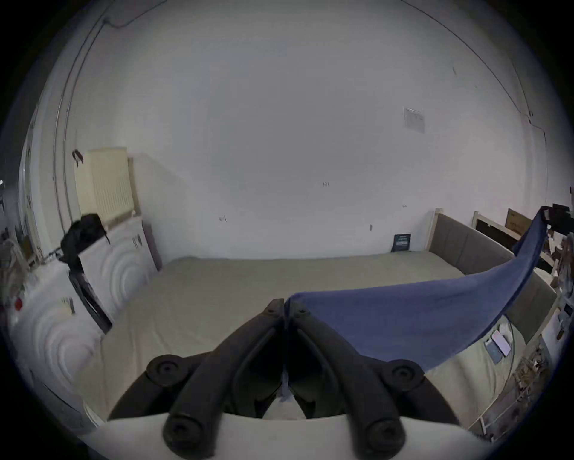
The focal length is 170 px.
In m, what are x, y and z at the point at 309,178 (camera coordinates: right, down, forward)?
(0.127, -0.300, 0.942)

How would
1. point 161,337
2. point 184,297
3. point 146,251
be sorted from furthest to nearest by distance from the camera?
1. point 146,251
2. point 184,297
3. point 161,337

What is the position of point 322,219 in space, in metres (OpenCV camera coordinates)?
(0.214, -0.069, 1.035)

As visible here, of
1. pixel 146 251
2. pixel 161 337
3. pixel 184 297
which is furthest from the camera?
pixel 146 251

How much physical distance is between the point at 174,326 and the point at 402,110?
1.74m

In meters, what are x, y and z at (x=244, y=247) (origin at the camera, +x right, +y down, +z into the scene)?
(-0.280, 0.109, 1.083)

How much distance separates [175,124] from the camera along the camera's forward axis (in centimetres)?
76.8

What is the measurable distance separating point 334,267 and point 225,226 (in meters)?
0.71

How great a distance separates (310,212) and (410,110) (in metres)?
1.04

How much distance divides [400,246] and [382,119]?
0.92 metres

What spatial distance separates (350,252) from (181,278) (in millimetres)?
1100

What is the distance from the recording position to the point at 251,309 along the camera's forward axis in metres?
0.67

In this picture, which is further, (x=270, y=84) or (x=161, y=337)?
(x=270, y=84)

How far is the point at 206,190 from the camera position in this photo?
3.082 ft

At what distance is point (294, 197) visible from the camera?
979 mm

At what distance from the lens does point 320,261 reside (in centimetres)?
103.9

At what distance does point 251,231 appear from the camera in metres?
1.04

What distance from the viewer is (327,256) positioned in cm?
112.6

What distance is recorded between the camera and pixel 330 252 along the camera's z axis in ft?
3.67

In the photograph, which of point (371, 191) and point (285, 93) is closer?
point (285, 93)

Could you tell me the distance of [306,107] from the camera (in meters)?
0.79

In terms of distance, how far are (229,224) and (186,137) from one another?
62.2 cm
